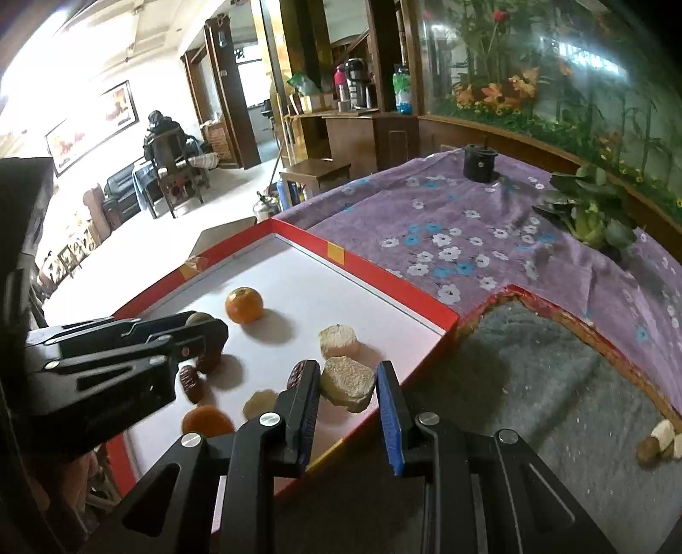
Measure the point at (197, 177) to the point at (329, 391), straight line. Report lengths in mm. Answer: 3591 mm
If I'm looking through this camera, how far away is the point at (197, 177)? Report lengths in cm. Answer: 269.4 cm
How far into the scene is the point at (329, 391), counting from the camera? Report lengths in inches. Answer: 4.3 in
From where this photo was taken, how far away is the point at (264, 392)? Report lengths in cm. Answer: 14.5 cm
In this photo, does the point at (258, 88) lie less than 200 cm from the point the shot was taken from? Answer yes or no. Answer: no
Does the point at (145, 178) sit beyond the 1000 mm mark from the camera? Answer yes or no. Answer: yes
